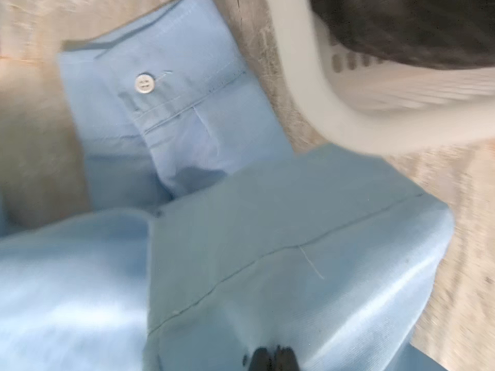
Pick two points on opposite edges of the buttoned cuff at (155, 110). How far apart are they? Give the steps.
Real span ≈ 11.7 cm
Endpoints: (81, 144), (249, 68)
Apparent span = sqrt((249 - 81)^2 + (144 - 68)^2) = 184 px
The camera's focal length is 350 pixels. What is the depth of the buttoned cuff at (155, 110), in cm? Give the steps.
Distance from the camera = focal length * real span / apparent span = 350 * 11.7 / 184 = 22.3 cm
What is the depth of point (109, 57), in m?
0.22
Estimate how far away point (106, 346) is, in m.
0.18
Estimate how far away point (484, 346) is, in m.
0.25
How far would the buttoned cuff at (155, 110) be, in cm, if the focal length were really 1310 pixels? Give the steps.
Distance from the camera = focal length * real span / apparent span = 1310 * 11.7 / 184 = 83.3 cm
